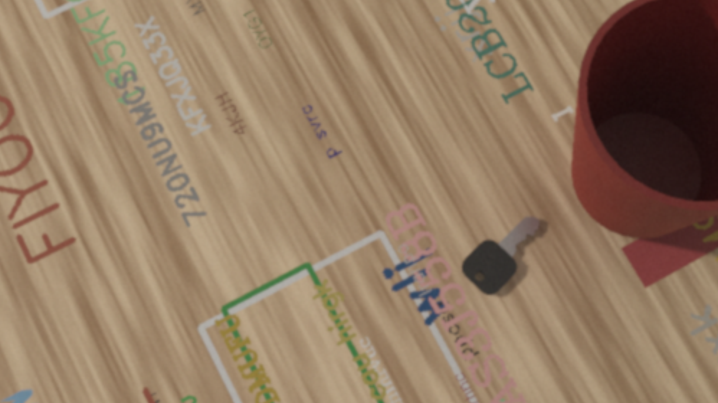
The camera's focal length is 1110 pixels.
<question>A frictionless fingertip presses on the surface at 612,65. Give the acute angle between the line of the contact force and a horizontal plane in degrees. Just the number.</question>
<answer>8</answer>
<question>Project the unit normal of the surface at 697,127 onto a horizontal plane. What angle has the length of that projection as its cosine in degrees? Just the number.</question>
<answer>8</answer>
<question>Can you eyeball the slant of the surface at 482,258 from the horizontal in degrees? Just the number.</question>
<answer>0</answer>
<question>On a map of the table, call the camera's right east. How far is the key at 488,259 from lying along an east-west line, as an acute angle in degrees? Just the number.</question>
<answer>44</answer>
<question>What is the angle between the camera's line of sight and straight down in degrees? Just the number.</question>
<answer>15</answer>
